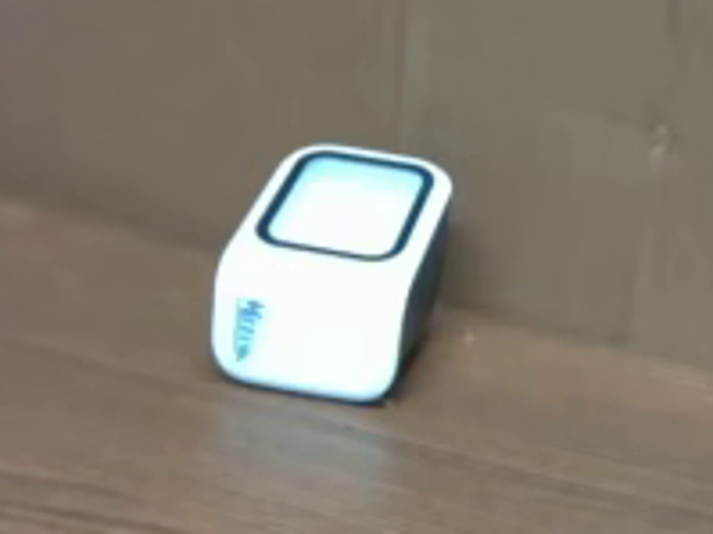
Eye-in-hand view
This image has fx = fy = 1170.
With the surface at 442,413 set to zero depth, the surface at 420,44 sits at 0.103 metres.
A straight line from the surface at 270,349 to the surface at 420,44 would be 0.199 metres long.
Checking the surface at 270,349 against the surface at 16,521, the farther from the camera turns out to be the surface at 270,349.
The picture puts the surface at 435,184 at a depth of 0.608 metres.
Looking through the camera, the surface at 571,98 is about 0.621 metres away.
From the lens, the surface at 693,327 is about 0.621 metres away.
